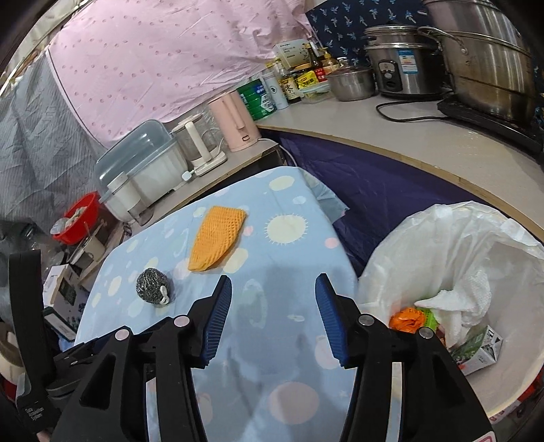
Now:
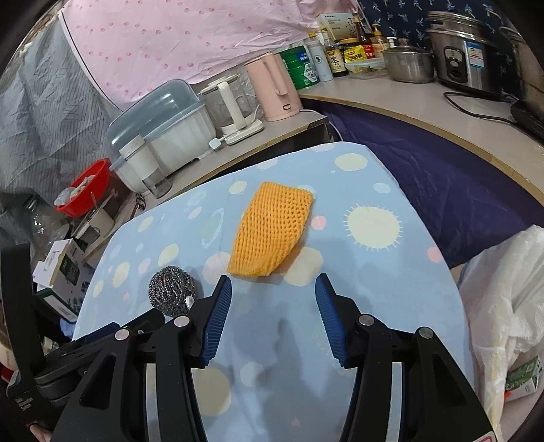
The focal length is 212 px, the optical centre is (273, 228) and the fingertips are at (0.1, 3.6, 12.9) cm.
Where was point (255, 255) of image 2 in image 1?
[203, 255]
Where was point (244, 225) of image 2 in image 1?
[198, 237]
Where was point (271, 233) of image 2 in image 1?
[214, 241]
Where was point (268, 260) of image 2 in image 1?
[209, 257]
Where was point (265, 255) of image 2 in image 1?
[208, 255]
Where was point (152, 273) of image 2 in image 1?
[138, 275]
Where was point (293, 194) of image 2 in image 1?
[231, 213]
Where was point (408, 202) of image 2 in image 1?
[318, 208]
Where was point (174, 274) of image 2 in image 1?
[153, 272]
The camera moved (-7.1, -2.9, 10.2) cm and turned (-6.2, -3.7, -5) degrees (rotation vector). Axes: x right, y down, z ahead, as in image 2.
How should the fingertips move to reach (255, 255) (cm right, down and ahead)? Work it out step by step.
In image 1: (203, 255)
Lens distortion: too large to triangulate
Depth ≈ 22.3 cm
Right of the camera = (x - centre x) · depth / focal length = (255 - 273) · 22.3 / 212 = -1.9 cm
Down from the camera = (y - centre y) · depth / focal length = (255 - 228) · 22.3 / 212 = 2.8 cm
From the fingertips = (right, down, depth) - fingertips = (-1.9, 2.8, 22.3) - (0.1, 3.6, 12.9) = (-2.0, -0.8, 9.4) cm
Between the fingers? no
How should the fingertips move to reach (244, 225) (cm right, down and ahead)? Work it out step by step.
In image 1: (198, 237)
Lens distortion: too large to triangulate
Depth ≈ 25.2 cm
Right of the camera = (x - centre x) · depth / focal length = (244 - 273) · 25.2 / 212 = -3.4 cm
Down from the camera = (y - centre y) · depth / focal length = (225 - 228) · 25.2 / 212 = -0.4 cm
From the fingertips = (right, down, depth) - fingertips = (-3.4, -0.4, 25.2) - (0.1, 3.6, 12.9) = (-3.5, -4.0, 12.3) cm
Between the fingers? no
